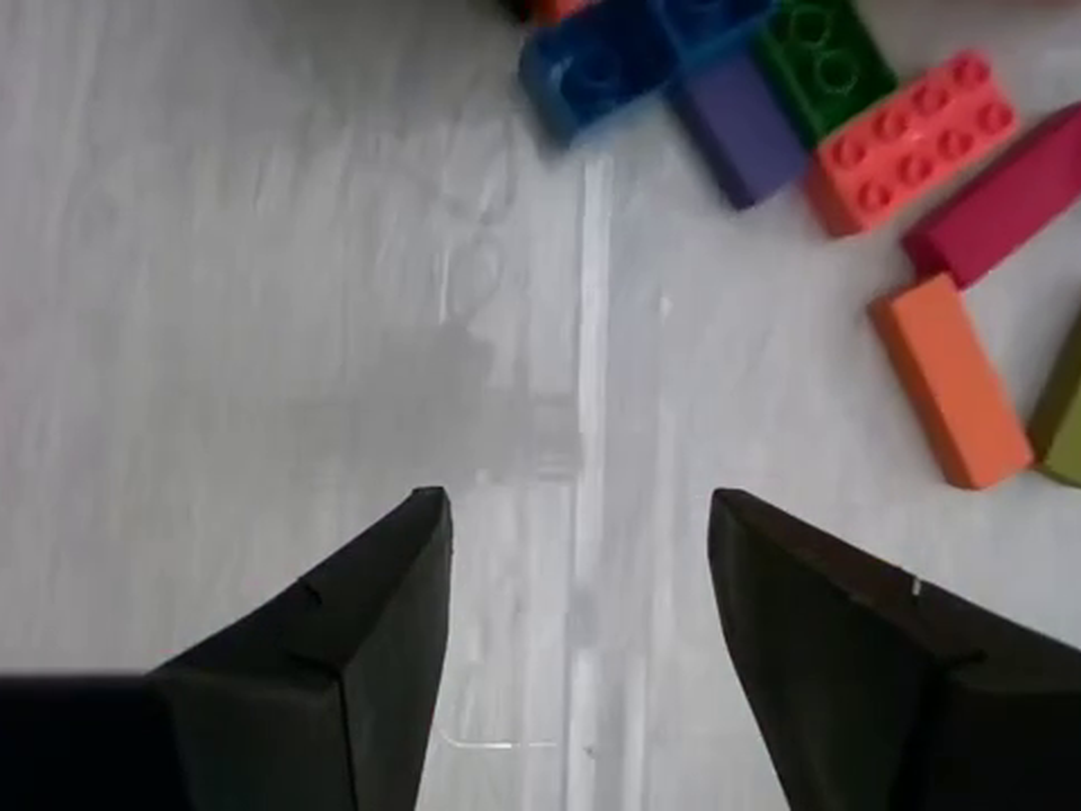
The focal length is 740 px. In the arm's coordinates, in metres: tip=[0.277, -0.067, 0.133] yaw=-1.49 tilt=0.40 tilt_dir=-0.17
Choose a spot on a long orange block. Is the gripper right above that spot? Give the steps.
Long orange block: pixel (949, 379)
Going straight down, the gripper lands at: (490, 473)
Error right in the image: about 0.154 m
Error up in the image: about 0.032 m
Image right, in the arm's axes = (cos(yaw), sin(yaw)) = (cos(-1.49), sin(-1.49)) = (0.081, -0.997)
Image up, in the arm's axes = (-sin(yaw), cos(yaw)) = (0.997, 0.081)
Move = error right * image right + error up * image up = 0.154 * (0.081, -0.997) + 0.032 * (0.997, 0.081) = (0.044, -0.151) m
Target = tip + move = (0.277, -0.067) + (0.044, -0.151) = (0.321, -0.218) m
Distance to move = sqrt(0.044^2 + (-0.151)^2) = 0.157 m
Lined up (within 0.02 m)? 0.157 >= 0.02, so no
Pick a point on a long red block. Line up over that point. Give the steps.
Long red block: pixel (1070, 154)
Going straight down, the gripper lands at: (490, 473)
Error right in the image: about 0.196 m
Error up in the image: about 0.108 m
Image right, in the arm's axes = (cos(yaw), sin(yaw)) = (cos(-1.49), sin(-1.49)) = (0.081, -0.997)
Image up, in the arm's axes = (-sin(yaw), cos(yaw)) = (0.997, 0.081)
Move = error right * image right + error up * image up = 0.196 * (0.081, -0.997) + 0.108 * (0.997, 0.081) = (0.124, -0.187) m
Target = tip + move = (0.277, -0.067) + (0.124, -0.187) = (0.401, -0.254) m
Distance to move = sqrt(0.124^2 + (-0.187)^2) = 0.224 m
Lined up before moving (within 0.02 m)? 0.224 >= 0.02, so no
